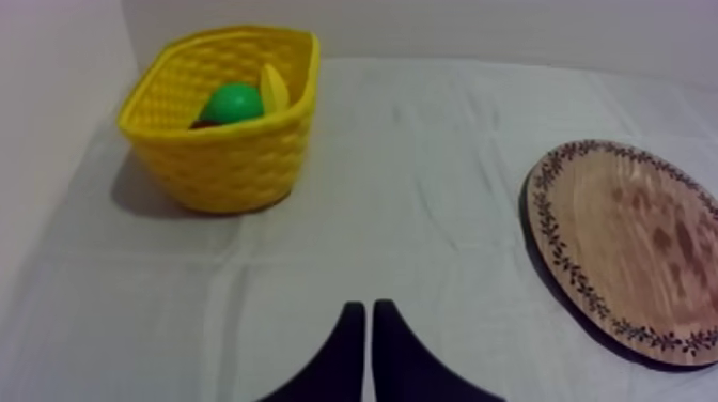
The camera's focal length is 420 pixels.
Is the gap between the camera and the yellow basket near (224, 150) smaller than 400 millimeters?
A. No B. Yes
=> B
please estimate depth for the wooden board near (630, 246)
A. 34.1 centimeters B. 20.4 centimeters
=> A
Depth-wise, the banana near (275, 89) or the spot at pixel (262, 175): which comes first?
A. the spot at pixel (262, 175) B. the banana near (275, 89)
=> A
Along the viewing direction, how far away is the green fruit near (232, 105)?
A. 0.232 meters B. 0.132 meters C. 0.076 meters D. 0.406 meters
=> D
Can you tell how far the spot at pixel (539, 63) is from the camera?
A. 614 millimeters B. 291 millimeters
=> A
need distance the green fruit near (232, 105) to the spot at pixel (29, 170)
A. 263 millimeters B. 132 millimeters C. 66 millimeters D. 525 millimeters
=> A
